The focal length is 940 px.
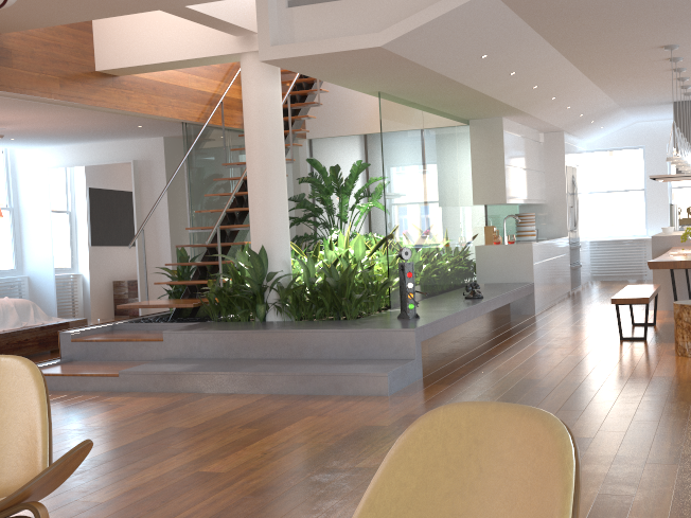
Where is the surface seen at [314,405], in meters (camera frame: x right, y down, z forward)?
(-0.20, 0.93, 5.95)

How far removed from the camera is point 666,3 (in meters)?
6.39

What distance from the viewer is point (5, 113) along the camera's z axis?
907cm

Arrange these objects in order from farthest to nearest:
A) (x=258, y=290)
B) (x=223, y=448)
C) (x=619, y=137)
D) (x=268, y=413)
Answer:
(x=619, y=137) → (x=258, y=290) → (x=268, y=413) → (x=223, y=448)

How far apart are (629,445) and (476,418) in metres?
2.77

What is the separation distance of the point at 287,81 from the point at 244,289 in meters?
3.89

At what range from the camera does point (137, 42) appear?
811 centimetres

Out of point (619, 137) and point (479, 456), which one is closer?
point (479, 456)

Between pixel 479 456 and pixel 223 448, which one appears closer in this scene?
pixel 479 456

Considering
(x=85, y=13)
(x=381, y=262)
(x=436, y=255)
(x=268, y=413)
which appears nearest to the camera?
(x=268, y=413)

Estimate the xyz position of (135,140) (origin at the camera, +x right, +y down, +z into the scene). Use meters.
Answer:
(-2.65, -1.50, 12.01)

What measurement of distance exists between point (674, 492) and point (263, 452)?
6.67 feet

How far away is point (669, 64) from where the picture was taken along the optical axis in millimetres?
9051

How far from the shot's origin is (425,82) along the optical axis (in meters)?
7.74

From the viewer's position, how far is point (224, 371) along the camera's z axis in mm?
6594

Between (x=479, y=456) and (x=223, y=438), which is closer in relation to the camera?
(x=479, y=456)

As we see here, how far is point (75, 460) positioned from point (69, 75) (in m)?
5.75

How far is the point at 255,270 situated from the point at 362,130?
4.67 metres

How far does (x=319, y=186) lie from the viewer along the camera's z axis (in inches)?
427

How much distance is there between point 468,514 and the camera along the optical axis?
6.12 ft

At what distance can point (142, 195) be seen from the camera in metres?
12.0

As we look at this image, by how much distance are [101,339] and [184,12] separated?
2.70 m

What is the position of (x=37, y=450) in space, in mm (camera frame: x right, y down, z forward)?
(-1003, 626, 3091)
